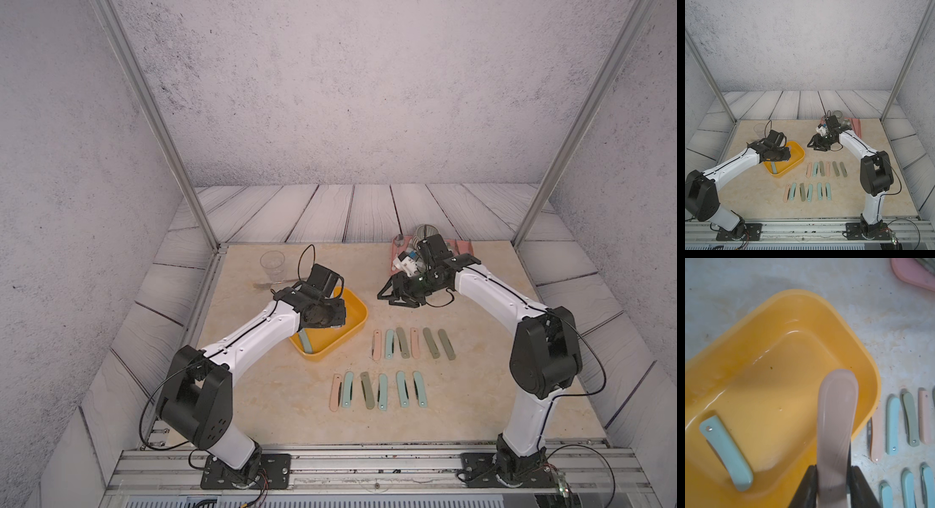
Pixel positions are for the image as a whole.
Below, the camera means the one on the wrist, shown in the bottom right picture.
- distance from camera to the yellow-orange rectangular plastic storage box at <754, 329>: 0.154 m
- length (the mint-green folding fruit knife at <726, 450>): 0.096 m
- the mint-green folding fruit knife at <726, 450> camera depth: 0.170 m
